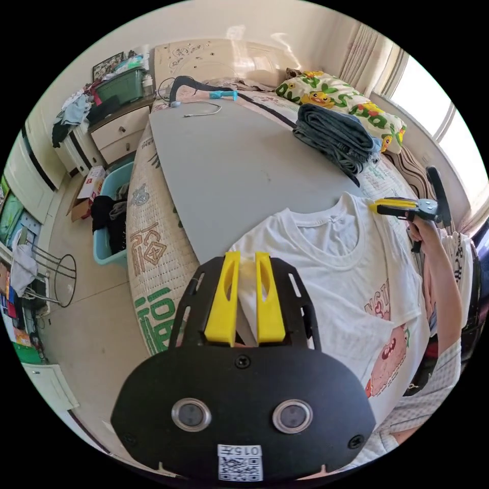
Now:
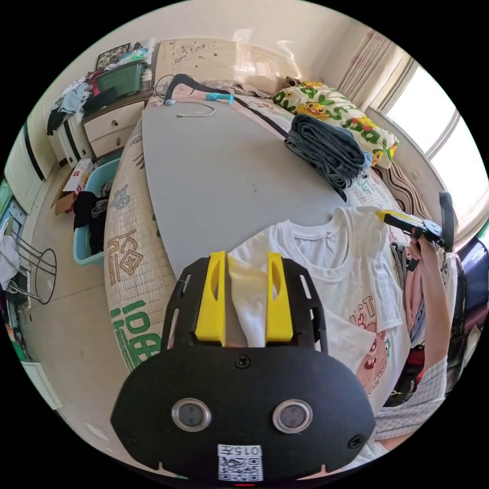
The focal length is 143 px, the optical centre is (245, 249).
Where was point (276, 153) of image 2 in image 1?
[286, 143]
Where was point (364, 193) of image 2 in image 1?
[377, 178]
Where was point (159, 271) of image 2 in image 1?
[182, 259]
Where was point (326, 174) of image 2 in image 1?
[337, 161]
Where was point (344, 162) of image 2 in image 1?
[353, 148]
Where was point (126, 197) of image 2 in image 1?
[145, 194]
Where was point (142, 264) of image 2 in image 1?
[166, 254]
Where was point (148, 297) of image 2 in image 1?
[173, 283]
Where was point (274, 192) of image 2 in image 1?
[287, 180]
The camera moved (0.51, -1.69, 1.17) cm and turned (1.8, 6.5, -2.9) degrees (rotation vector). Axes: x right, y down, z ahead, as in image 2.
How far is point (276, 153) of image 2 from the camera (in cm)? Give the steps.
In image 1: (286, 143)
Lens distortion: too large to triangulate
Depth: about 40.5 cm
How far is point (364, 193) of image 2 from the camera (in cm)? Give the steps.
In image 1: (377, 178)
Lens distortion: too large to triangulate
Depth: about 50.1 cm
